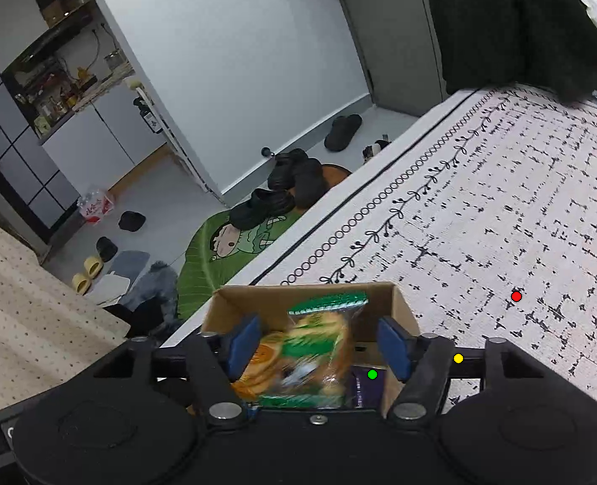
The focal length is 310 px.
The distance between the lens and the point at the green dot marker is 20 cm.
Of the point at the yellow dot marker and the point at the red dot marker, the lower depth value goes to the point at the yellow dot marker.
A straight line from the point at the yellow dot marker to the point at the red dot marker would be 20 cm long.
